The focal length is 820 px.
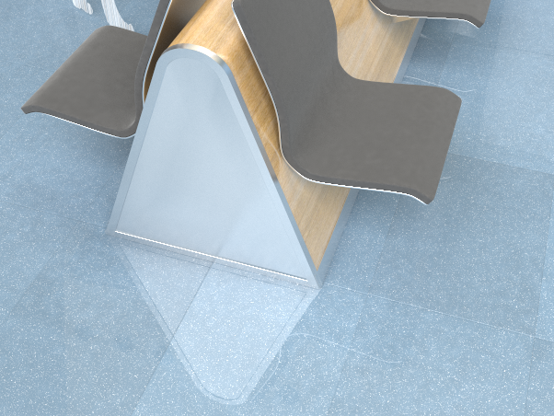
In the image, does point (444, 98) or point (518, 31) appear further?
point (518, 31)

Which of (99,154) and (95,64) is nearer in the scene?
(95,64)

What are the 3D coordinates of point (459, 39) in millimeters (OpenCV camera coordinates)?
(793, -733, 3505)

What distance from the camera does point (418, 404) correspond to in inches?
87.2

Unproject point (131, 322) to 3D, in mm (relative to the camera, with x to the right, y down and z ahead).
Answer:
(-427, 334, 2415)

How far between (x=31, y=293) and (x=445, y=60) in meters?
1.92

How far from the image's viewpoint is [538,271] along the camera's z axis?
255 cm

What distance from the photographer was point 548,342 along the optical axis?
92.8 inches

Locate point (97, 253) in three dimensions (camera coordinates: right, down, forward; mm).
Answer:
(-573, 144, 2612)

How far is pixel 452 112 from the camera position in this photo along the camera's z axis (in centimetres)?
249

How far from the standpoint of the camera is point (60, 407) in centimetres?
221

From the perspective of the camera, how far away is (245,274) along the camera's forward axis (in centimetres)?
254

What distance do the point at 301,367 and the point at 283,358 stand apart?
0.19ft

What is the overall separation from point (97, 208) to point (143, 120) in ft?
1.97

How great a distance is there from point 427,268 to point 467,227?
0.24 metres

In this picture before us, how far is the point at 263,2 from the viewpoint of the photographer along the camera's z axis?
2.10 m

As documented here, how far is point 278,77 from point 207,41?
0.70 ft

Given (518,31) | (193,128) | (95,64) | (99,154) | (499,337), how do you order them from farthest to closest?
(518,31), (99,154), (95,64), (499,337), (193,128)

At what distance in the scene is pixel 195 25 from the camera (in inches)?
83.8

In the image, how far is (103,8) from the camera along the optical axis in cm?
350

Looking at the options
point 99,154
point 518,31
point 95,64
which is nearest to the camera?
point 95,64

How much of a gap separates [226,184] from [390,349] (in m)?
0.66

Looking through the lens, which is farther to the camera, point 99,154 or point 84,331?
point 99,154
